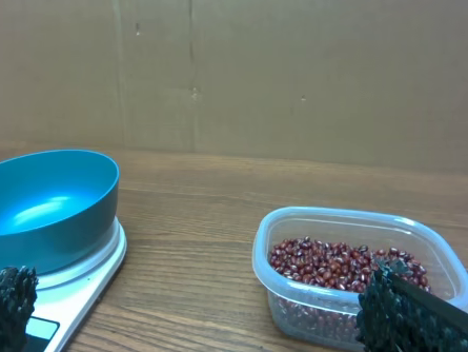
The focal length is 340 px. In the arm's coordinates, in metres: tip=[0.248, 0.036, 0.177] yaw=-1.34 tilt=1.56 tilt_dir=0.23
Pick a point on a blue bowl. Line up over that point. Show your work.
Blue bowl: pixel (26, 214)
Going straight down, the gripper lands: below the image
Gap right in the image ≈ -0.209 m
Gap up in the image ≈ 0.260 m
Image right, in the arm's axes = (cos(yaw), sin(yaw)) = (cos(-1.34), sin(-1.34)) = (0.229, -0.973)
Image up, in the arm's axes = (-sin(yaw), cos(yaw)) = (0.973, 0.229)
Move = gap right * image right + gap up * image up = -0.209 * (0.229, -0.973) + 0.260 * (0.973, 0.229) = (0.205, 0.263) m
Goal = tip + move = (0.248, 0.036) + (0.205, 0.263) = (0.453, 0.299) m
Length of the move = sqrt(0.205^2 + 0.263^2) = 0.333 m
Lined up to begin with (within 0.02 m)? 0.333 >= 0.02, so no
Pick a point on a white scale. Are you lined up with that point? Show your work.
White scale: pixel (70, 288)
Going straight down, the gripper lands: below the image
Gap right in the image ≈ -0.128 m
Gap up in the image ≈ 0.167 m
Image right, in the arm's axes = (cos(yaw), sin(yaw)) = (cos(-1.34), sin(-1.34)) = (0.229, -0.973)
Image up, in the arm's axes = (-sin(yaw), cos(yaw)) = (0.973, 0.229)
Move = gap right * image right + gap up * image up = -0.128 * (0.229, -0.973) + 0.167 * (0.973, 0.229) = (0.133, 0.163) m
Goal = tip + move = (0.248, 0.036) + (0.133, 0.163) = (0.381, 0.199) m
Length of the move = sqrt(0.133^2 + 0.163^2) = 0.210 m
Lined up (within 0.02 m)? 0.210 >= 0.02, so no
